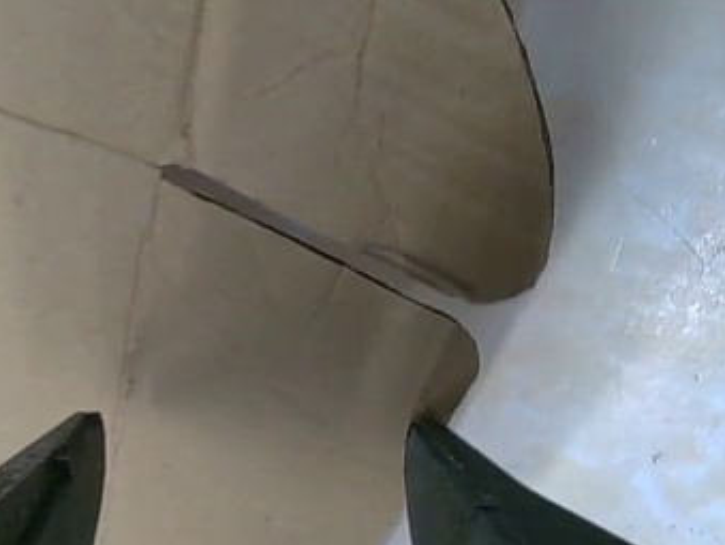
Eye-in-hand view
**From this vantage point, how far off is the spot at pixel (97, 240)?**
155 mm or so.

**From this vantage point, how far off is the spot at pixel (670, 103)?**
183 mm or so.

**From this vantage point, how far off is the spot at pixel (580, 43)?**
183 mm or so.

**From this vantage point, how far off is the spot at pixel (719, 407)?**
210 mm or so.

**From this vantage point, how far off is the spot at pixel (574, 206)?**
198 mm or so.

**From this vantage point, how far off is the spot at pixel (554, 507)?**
95 mm or so.

